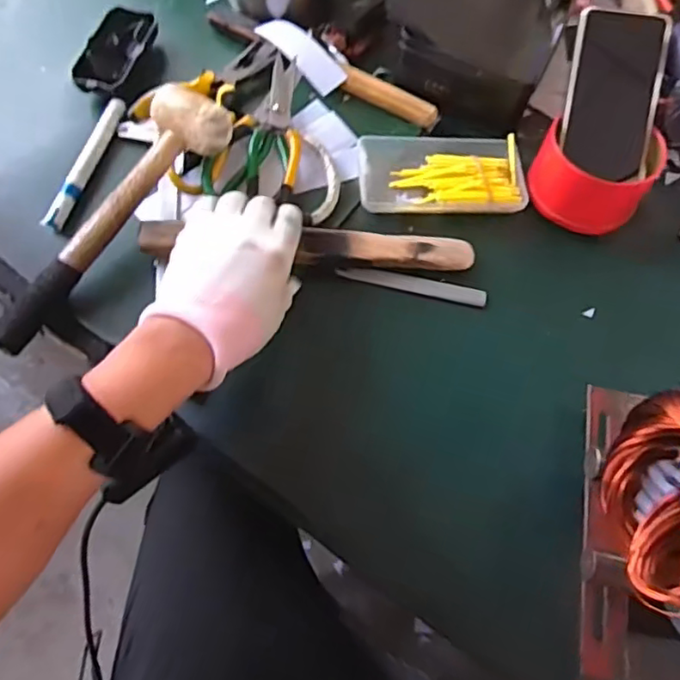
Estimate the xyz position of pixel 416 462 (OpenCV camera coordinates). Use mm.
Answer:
(63, 101, 492)

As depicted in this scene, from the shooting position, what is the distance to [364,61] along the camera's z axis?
62.6cm

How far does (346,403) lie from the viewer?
0.489 meters

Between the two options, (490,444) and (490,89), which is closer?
(490,444)

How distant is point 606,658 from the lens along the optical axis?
1.256 ft

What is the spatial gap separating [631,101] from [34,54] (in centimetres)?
59.2

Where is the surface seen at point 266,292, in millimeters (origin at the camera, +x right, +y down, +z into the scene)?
(-51, -33, 419)

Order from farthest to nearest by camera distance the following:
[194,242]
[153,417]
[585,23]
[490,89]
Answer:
[490,89], [585,23], [194,242], [153,417]

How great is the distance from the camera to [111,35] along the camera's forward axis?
59.2 centimetres

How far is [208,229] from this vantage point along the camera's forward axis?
1.418 feet

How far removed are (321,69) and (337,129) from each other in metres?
0.079

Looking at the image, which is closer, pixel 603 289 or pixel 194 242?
pixel 194 242

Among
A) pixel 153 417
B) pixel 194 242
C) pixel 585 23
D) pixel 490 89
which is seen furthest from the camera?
pixel 490 89

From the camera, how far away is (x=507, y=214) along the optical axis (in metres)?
0.537

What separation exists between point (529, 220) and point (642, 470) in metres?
0.261

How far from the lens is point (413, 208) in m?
0.537

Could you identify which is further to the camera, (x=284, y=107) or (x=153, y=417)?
(x=284, y=107)

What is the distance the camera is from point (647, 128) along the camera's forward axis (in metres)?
0.514

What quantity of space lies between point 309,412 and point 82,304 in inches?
8.06

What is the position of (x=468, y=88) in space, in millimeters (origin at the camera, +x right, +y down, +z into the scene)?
(123, -240, 562)

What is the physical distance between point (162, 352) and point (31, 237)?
0.687 ft

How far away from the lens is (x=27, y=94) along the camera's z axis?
604mm

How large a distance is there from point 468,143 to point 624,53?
0.149m
